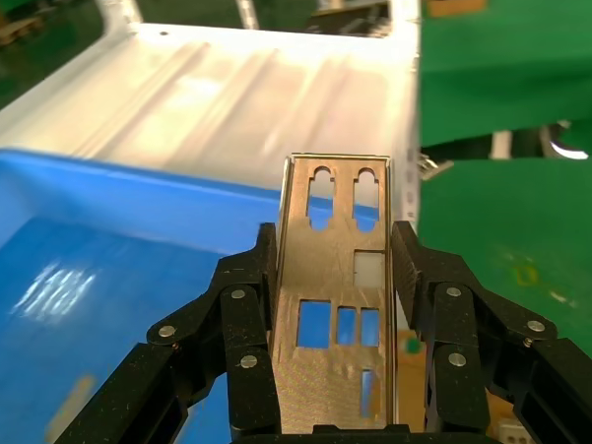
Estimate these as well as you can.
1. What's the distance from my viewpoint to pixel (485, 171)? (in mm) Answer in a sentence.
Pixel (485, 171) sits about 778 mm away.
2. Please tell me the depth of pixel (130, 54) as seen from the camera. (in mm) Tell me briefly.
Close to 613 mm.
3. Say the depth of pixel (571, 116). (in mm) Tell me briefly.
Close to 1182 mm.
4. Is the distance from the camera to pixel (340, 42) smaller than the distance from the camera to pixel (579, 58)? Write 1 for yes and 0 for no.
1
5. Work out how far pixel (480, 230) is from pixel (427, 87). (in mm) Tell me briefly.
Approximately 678 mm.
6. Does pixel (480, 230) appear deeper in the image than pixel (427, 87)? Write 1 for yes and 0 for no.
0
